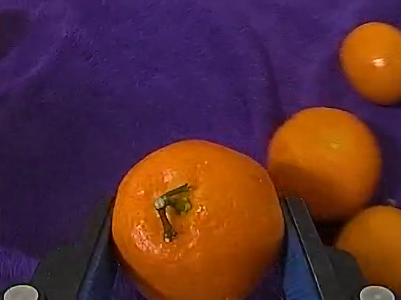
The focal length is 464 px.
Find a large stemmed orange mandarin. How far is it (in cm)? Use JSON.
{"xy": [198, 225], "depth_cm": 9.6}
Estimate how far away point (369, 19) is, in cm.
20.9
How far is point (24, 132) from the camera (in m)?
0.192
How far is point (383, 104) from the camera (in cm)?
18.4
